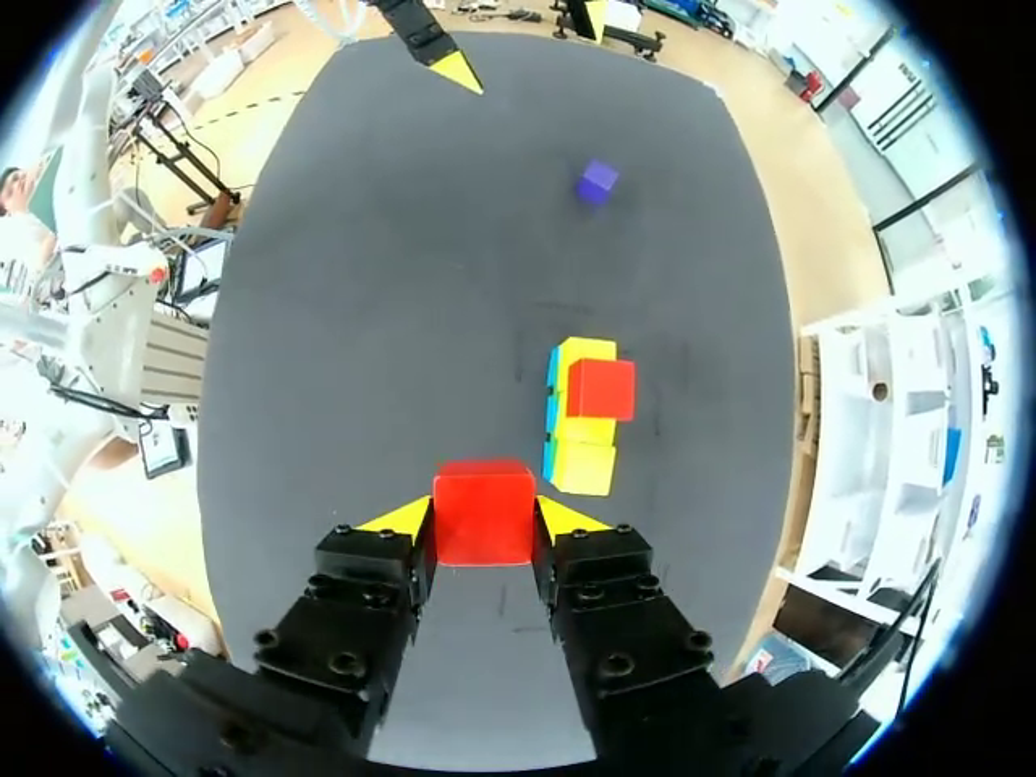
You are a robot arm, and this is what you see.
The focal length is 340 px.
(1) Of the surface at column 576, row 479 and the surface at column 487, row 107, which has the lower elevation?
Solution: the surface at column 487, row 107
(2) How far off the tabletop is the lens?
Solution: 282 mm
